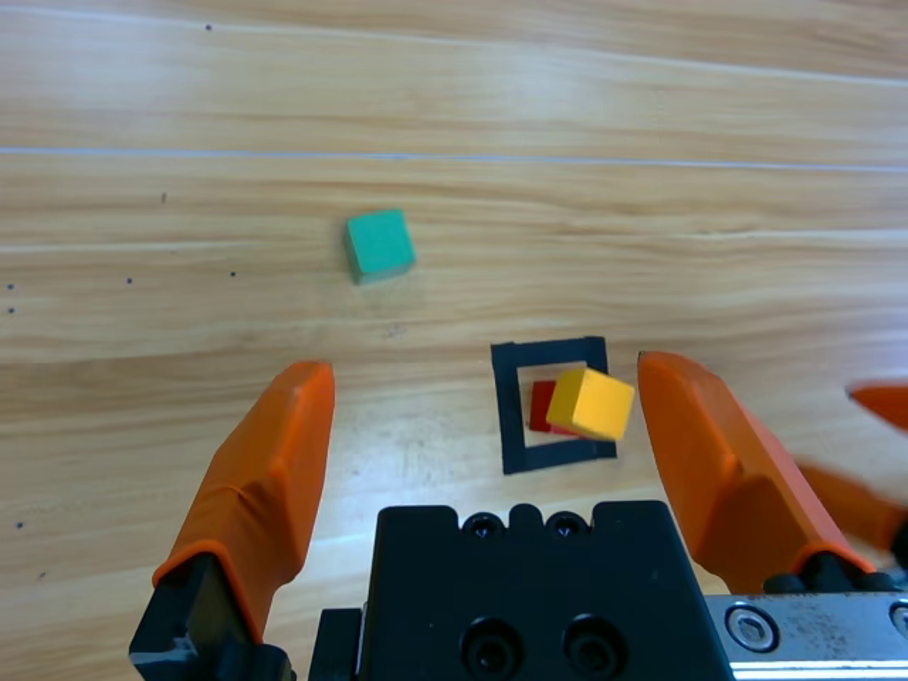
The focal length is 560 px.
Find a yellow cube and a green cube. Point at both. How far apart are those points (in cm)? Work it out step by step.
Yellow cube: pixel (590, 405), depth: about 37.6 cm
Green cube: pixel (376, 240), depth: about 38.8 cm
Gap in the image plane: about 18.4 cm
Depth gap = 38.8 - 37.6 = 1.2 cm
Distance = sqrt(gap in the image plane^2 + depth gap^2) = sqrt(18.4^2 + 1.2^2) = 18.4 cm
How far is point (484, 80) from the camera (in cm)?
46.8
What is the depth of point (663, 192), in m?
0.51
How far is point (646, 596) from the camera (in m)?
0.07
